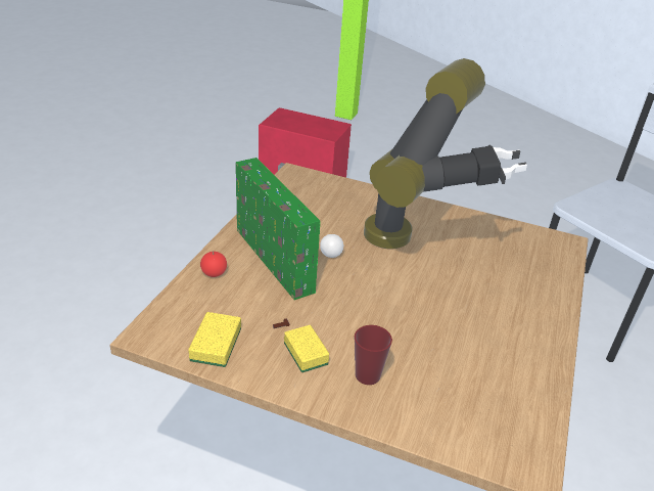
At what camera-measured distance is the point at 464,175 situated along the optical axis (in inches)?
51.87

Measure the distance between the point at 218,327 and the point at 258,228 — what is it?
0.296 m

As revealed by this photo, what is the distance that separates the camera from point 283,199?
138.4 cm

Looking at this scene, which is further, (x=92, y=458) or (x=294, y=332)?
(x=92, y=458)

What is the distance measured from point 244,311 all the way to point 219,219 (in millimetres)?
1629

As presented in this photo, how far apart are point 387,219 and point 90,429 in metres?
1.152

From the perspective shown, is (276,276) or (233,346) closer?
(233,346)

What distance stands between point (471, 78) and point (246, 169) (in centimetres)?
53.5

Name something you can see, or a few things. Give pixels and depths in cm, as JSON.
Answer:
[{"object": "box", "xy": [277, 227], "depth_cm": 139.4}, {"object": "ball", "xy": [331, 246], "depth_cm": 151.8}, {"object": "sponge", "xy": [215, 340], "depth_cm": 125.8}, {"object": "cup", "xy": [371, 359], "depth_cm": 118.1}]

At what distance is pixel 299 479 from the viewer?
1885 mm

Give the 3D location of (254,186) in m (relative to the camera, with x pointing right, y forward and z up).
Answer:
(-0.162, 1.443, 0.132)

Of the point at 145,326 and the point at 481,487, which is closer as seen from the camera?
the point at 481,487

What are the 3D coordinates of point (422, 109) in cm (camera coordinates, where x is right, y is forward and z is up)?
(20.7, 139.4, 29.3)

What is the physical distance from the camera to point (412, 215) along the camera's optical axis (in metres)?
1.732

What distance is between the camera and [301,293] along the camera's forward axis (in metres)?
1.418

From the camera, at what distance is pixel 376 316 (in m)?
1.393

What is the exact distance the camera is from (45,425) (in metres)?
1.982

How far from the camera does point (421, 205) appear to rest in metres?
1.778
